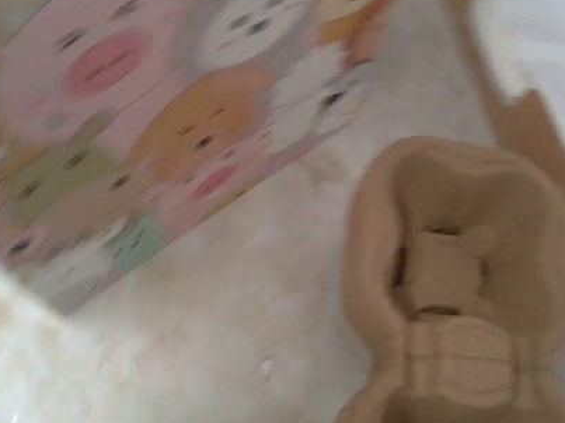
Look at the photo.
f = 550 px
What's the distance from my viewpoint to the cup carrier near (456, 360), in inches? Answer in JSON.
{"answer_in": 8.5}
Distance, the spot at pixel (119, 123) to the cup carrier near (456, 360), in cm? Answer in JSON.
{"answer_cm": 15.6}
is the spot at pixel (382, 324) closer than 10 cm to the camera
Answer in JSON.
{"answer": false}
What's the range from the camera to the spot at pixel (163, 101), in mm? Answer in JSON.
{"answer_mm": 203}
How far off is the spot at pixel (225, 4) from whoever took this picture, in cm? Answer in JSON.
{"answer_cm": 18.6}
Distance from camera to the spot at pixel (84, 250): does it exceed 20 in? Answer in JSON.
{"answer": false}
